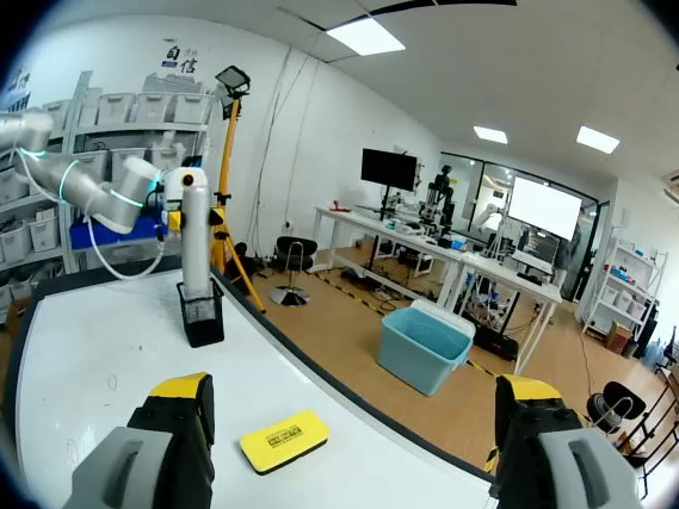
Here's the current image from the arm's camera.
(1) Which is the closer of the two, the holder at pixel (199, 316) or the eraser at pixel (283, 439)?
Solution: eraser
(2) How far back from the lens is the point at (362, 486), in cm?
Solution: 20
(3) Determine whether the point at (544, 165) or the point at (272, 80) is closer to the camera.
Solution: point at (272, 80)
(4) What depth does the camera see the point at (173, 120) at, in cm?
Solution: 136
(5) How far apart, point to point, are the holder at pixel (199, 316) and the eraser at pixel (283, 439), in cm?
Solution: 25
(6) how much further back is the point at (455, 100) compared to the point at (443, 349)
Report lengths in cm.
Solution: 145
